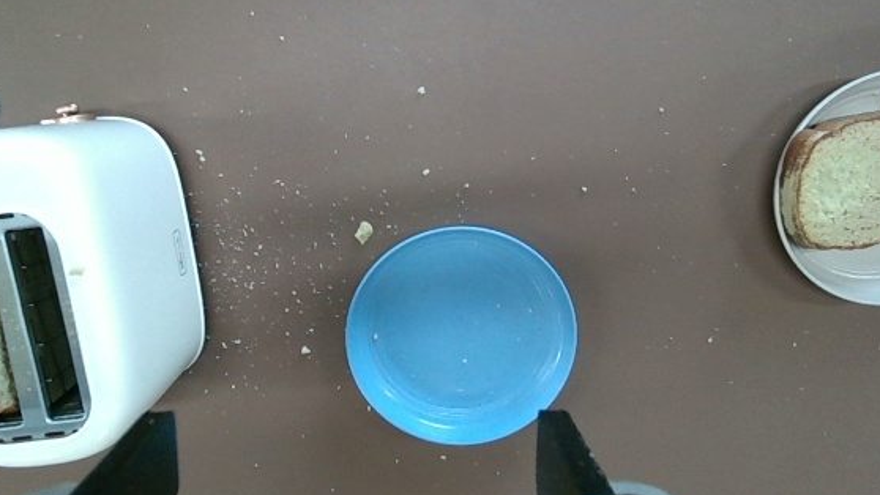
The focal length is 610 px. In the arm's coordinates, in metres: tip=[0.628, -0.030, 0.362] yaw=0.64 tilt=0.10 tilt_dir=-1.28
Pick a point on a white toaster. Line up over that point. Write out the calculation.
White toaster: at (93, 234)
Going straight down, the gripper lands at: (400, 189)
Gap right in the picture: about -0.189 m
Gap up in the picture: about 0.001 m
Picture right, in the arm's axes = (cos(yaw), sin(yaw)) = (cos(0.64), sin(0.64)) = (0.802, 0.597)
Picture up, in the arm's axes = (-sin(yaw), cos(yaw)) = (-0.597, 0.802)
Move = gap right * picture right + gap up * picture up = -0.189 * (0.802, 0.597) + 0.001 * (-0.597, 0.802) = (-0.152, -0.112) m
Goal = tip + move = (0.628, -0.030) + (-0.152, -0.112) = (0.476, -0.142) m
Length of the move = sqrt((-0.152)^2 + (-0.112)^2) = 0.189 m
Lined up to begin with (within 0.02 m)? 0.189 >= 0.02, so no
